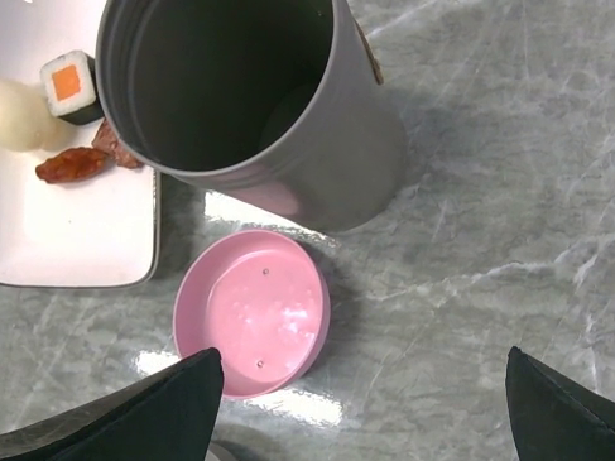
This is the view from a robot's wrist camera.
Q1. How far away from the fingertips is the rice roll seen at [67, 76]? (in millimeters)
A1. 344 mm

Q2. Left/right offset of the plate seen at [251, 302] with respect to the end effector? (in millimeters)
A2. Left by 84 mm

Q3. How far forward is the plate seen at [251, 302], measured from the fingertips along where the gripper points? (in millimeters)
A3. 139 mm

